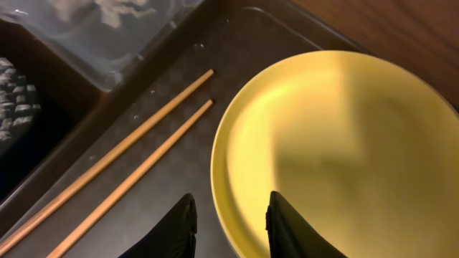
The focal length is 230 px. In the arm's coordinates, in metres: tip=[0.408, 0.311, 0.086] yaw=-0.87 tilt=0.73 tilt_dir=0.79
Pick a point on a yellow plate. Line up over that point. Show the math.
Yellow plate: pixel (344, 158)
Spot straight below the gripper: (236, 206)
Gap right in the image ≈ 0.086 m
Gap up in the image ≈ 0.037 m
Image right, in the arm's axes = (cos(yaw), sin(yaw)) = (cos(-0.87), sin(-0.87)) = (0.645, -0.764)
Image up, in the arm's axes = (-sin(yaw), cos(yaw)) = (0.764, 0.645)
Move = gap right × image right + gap up × image up = 0.086 × (0.645, -0.764) + 0.037 × (0.764, 0.645) = (0.084, -0.042) m
Goal = tip + move = (0.408, 0.311) + (0.084, -0.042) = (0.492, 0.269) m
Distance to move = √(0.084² + (-0.042)²) = 0.094 m
Lined up already (within 0.02 m)? 0.094 ≥ 0.02, so no
